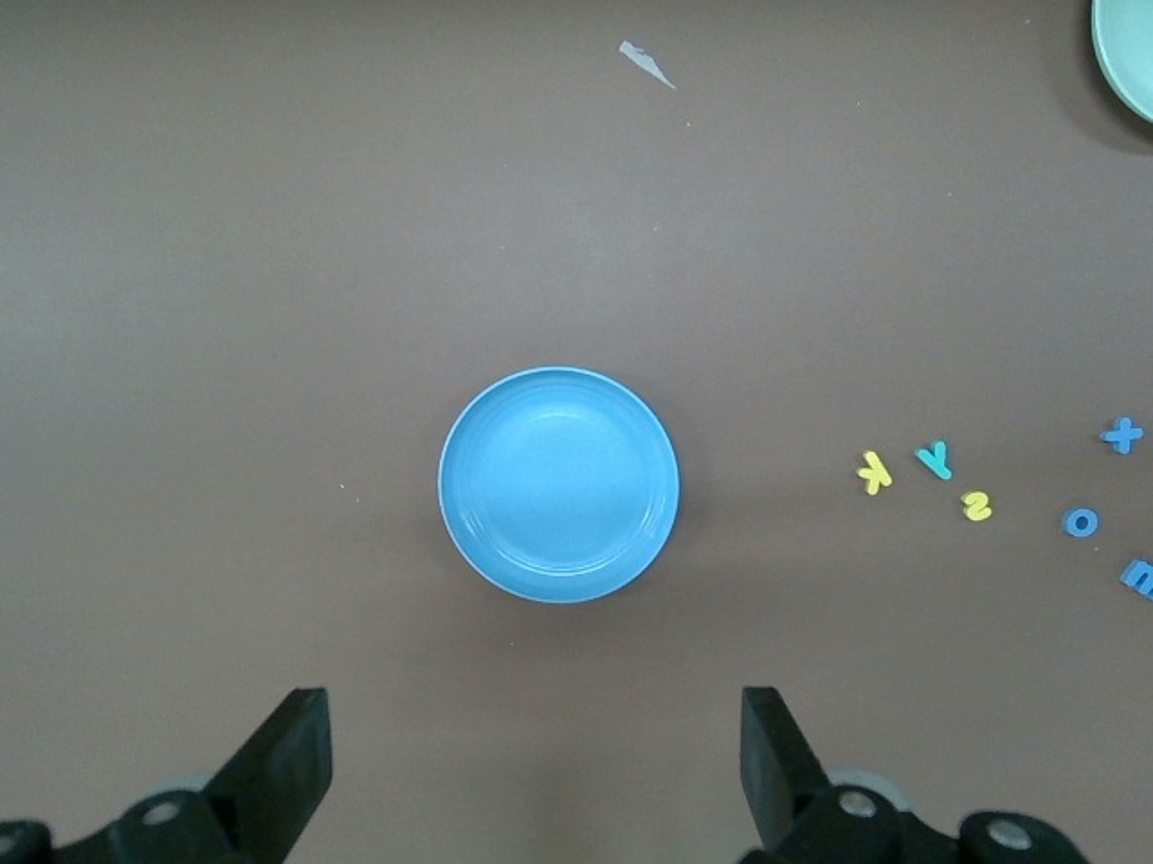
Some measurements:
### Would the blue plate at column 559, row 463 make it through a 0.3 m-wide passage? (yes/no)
Yes.

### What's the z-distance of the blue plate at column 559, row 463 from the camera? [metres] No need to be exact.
It's roughly 0.59 m from the lens.

